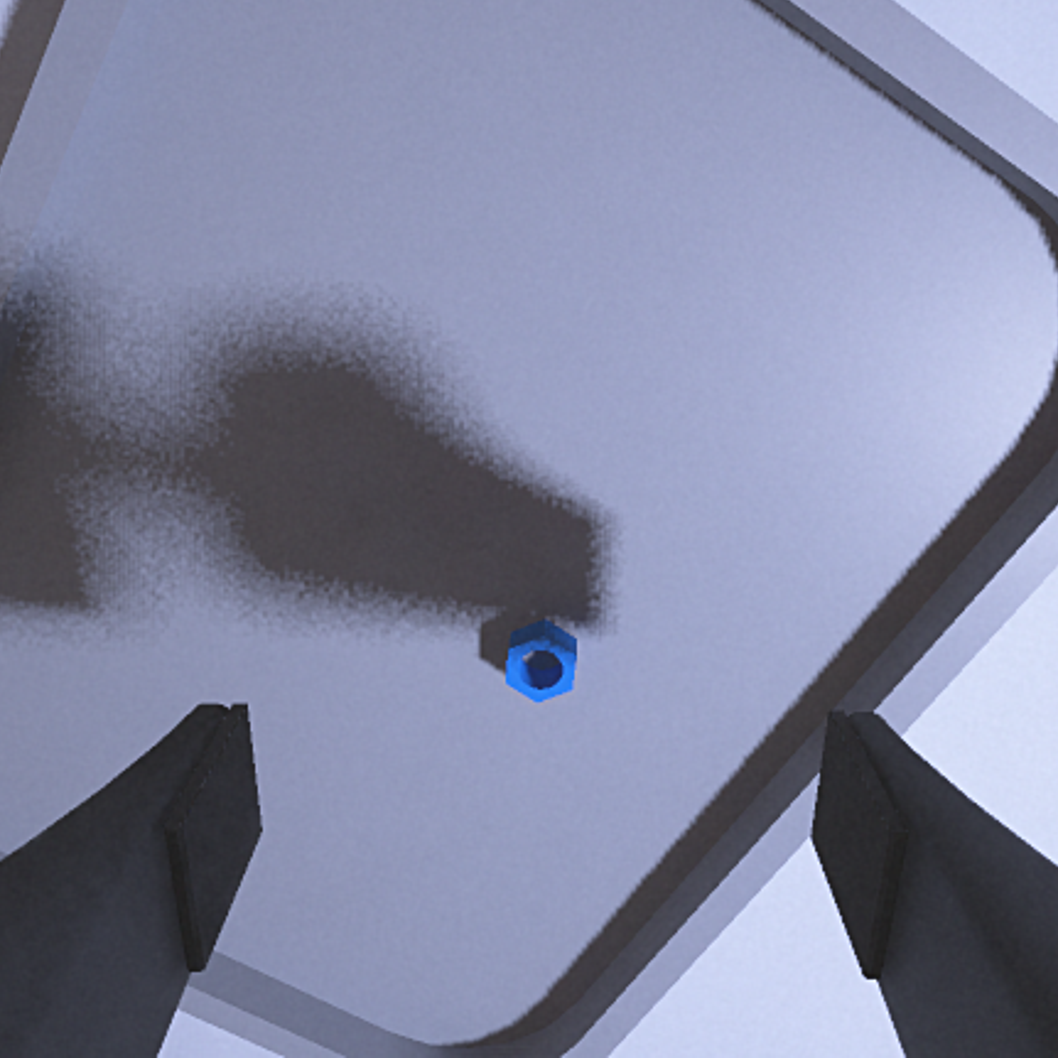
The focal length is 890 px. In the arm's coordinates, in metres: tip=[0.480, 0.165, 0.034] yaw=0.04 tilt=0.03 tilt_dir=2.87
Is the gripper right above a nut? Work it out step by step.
Nut: at (541, 678)
Where the gripper would land: (544, 637)
Error right in the picture ≈ -0.001 m
Error up in the picture ≈ -0.008 m
Picture right, in the arm's axes = (cos(yaw), sin(yaw)) = (cos(0.04), sin(0.04)) = (0.999, 0.040)
Picture up, in the arm's axes = (-sin(yaw), cos(yaw)) = (-0.040, 0.999)
Move = error right × picture right + error up × picture up = -0.001 × (0.999, 0.040) + (-0.008) × (-0.040, 0.999) = (-0.001, -0.008) m
Goal = tip + move = (0.480, 0.165) + (-0.001, -0.008) = (0.479, 0.157) m
Length of the move = √((-0.001)² + (-0.008)²) = 0.008 m
Lined up (within 0.02 m)? 0.008 < 0.02, so yes
